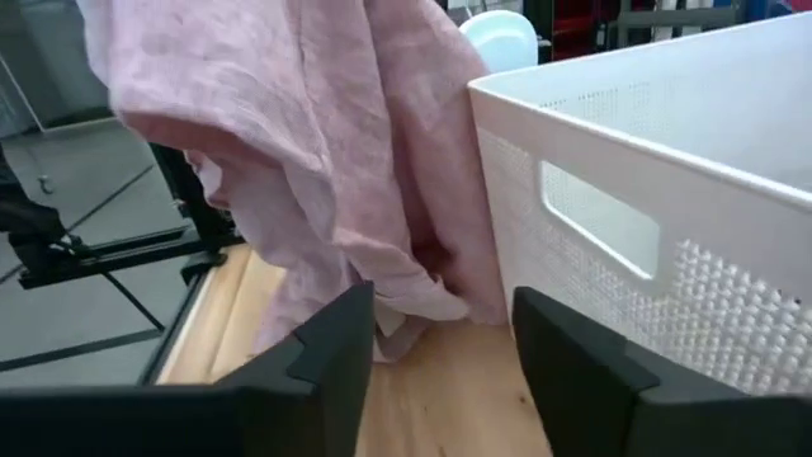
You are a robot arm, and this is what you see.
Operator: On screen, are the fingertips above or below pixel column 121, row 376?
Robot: The fingertips appear above pixel column 121, row 376 in the photo.
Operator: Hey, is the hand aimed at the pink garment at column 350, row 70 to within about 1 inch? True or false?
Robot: false
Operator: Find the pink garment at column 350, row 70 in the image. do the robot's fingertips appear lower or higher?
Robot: The robot's fingertips are lower in the image.
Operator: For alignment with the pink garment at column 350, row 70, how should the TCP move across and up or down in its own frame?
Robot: The alignment correction needed for the pink garment at column 350, row 70 in the gripper's frame is 1.7 inches to the left and 2.3 inches up.
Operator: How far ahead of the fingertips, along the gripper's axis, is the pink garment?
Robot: Moving straight along its axis, the tool tip reaches the level of the pink garment after 6.4 inches.
